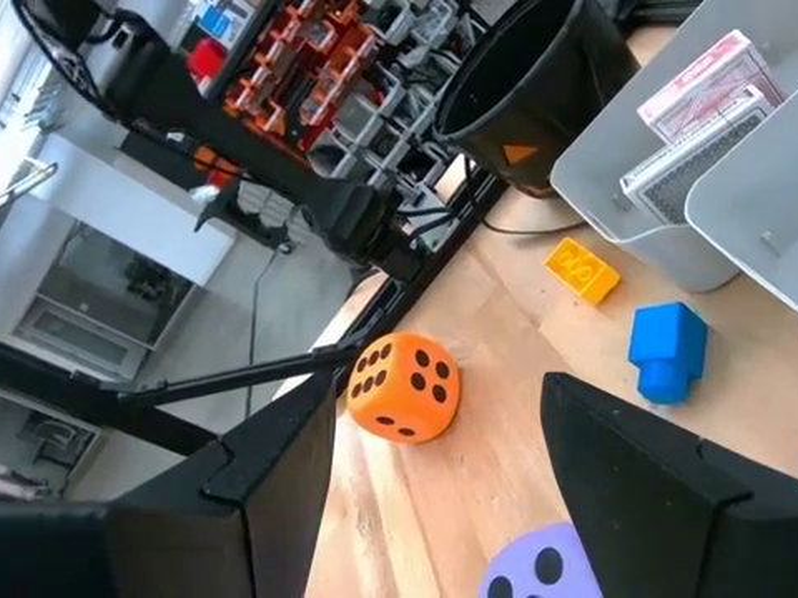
**Out of the hollow orange cube near (403, 391) and the blue block near (669, 334), which is the smaller object in actual size?**
blue block

**Given the location of the box near (727, 68), what camera-frame translation (left/right, up/down, forward/back) would bring the blue block near (669, 334) to it? I need it in centimetres. No need to be exact. Use signs: + is right and up and forward.**
[+3, +16, -1]

**Compared to the hollow orange cube near (403, 391), does the blue block near (669, 334) lie to the left or the right in this wrist-camera image?**
right

**If the robot picked up the box near (727, 68), which way would it have to carry it in the image to reach the hollow orange cube near (403, 391), down or up?**
down

**quick depth q: does the hollow orange cube near (403, 391) need to go farther from the cam or closer to the cam to get to the blue block near (669, 334)?**
closer

